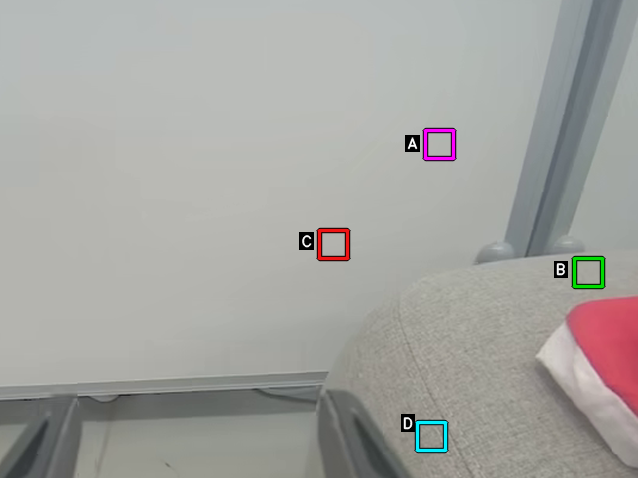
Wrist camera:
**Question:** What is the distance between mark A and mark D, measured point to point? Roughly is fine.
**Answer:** approx. 0.41m

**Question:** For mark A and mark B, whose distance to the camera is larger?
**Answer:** mark A

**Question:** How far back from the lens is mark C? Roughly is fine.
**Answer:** approx. 0.66m

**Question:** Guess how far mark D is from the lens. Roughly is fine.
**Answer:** approx. 0.27m

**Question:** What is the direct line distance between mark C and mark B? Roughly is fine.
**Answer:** approx. 0.32m

